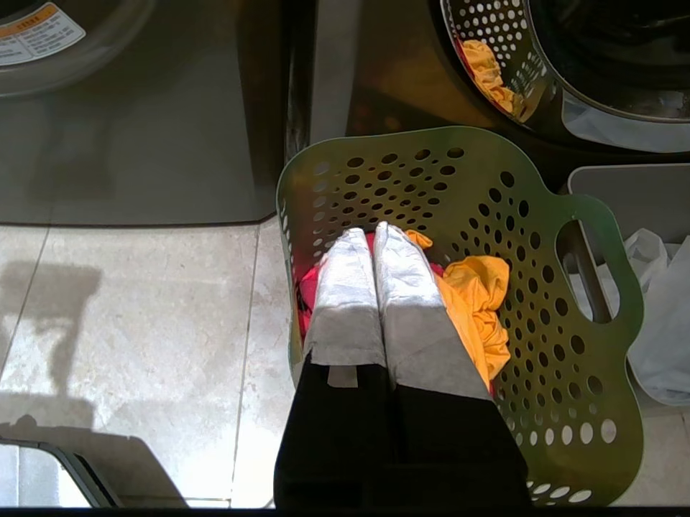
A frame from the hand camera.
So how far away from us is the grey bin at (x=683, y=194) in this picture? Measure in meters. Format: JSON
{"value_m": 0.596}
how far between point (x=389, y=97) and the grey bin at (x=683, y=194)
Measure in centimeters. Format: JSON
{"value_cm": 40.6}
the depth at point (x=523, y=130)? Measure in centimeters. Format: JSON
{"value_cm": 51.1}
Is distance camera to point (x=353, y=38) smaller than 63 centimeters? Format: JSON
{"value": true}
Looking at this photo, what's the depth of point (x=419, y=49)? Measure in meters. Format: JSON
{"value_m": 0.433}
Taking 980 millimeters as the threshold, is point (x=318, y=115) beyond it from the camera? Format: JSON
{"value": false}
